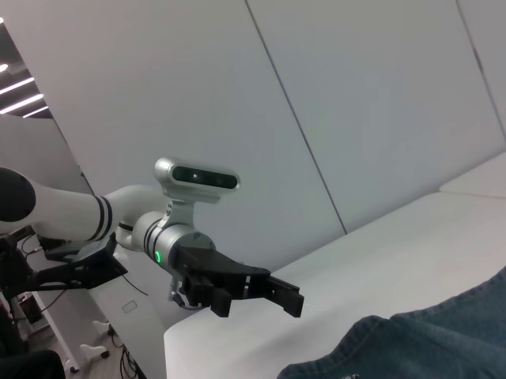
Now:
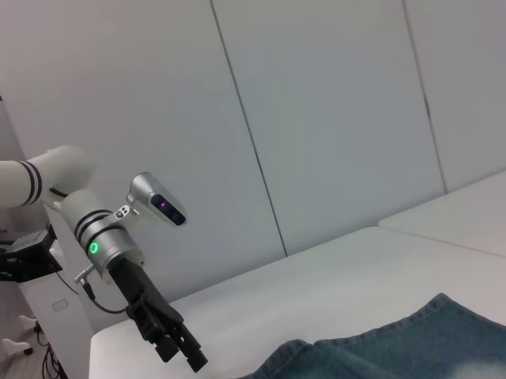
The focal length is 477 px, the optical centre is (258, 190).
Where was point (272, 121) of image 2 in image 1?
[314, 98]
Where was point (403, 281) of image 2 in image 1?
[476, 245]
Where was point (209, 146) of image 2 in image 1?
[253, 132]
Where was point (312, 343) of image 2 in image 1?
[388, 318]
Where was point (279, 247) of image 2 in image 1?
[337, 225]
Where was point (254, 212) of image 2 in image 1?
[307, 193]
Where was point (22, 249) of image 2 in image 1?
[88, 257]
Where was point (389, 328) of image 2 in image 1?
[468, 294]
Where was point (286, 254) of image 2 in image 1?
[345, 232]
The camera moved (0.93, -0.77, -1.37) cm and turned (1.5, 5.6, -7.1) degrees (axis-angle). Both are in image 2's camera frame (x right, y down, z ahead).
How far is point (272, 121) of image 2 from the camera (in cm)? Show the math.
Same point in image 1: (314, 98)
Lens distortion: small
With the camera's turn undone = (314, 98) rotated by (-1.5, -5.6, 7.1) degrees = (277, 116)
Parallax in x = 277 - 272 = 5 px, too small to triangulate
Depth: about 92.4 cm
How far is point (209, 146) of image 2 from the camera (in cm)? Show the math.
Same point in image 1: (253, 132)
Lens distortion: small
With the camera's turn undone = (253, 132) rotated by (-1.5, -5.6, 7.1) degrees = (213, 141)
Parallax in y = 141 - 146 = -5 px, too small to triangulate
Depth: about 89.5 cm
